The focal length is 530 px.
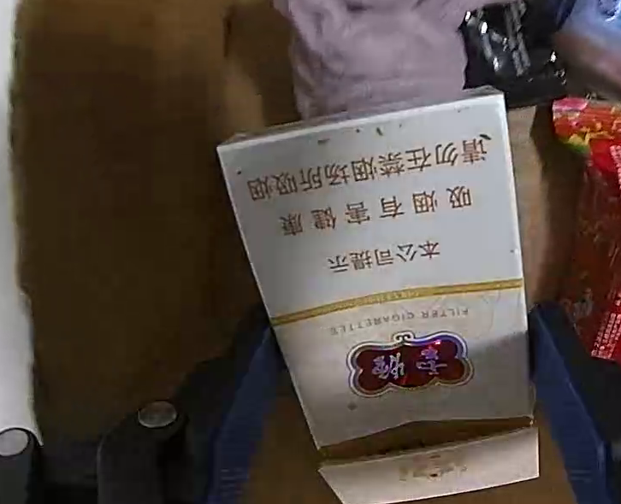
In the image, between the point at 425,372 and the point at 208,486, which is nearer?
the point at 208,486

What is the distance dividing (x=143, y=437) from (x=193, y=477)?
10 millimetres

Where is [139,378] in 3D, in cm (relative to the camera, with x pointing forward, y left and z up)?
(14.2, 4.9, -3.7)

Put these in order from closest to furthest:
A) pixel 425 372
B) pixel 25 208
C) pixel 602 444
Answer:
pixel 602 444, pixel 25 208, pixel 425 372

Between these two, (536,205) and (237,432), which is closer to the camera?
(237,432)

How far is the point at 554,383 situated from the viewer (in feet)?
0.30

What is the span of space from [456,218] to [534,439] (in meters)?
0.06

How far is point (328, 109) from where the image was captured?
0.13 meters

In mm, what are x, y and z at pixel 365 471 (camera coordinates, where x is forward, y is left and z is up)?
(125, -12, -56)

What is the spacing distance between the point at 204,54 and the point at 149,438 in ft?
0.39

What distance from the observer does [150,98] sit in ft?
0.42

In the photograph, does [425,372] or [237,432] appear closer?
[237,432]

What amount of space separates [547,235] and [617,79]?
0.208ft

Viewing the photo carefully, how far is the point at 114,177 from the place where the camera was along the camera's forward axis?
11.9 centimetres

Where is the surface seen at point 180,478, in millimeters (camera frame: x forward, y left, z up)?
(74, 21, -35)

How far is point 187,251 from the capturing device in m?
0.17

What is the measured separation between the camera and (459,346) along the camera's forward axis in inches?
4.19

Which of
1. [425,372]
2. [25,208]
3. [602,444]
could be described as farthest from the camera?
[425,372]

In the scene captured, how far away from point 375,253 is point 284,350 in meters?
0.03

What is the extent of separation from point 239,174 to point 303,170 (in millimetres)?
12

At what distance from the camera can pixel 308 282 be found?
0.344 ft

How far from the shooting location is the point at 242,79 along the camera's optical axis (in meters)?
0.17

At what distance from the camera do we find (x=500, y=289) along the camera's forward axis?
100 millimetres
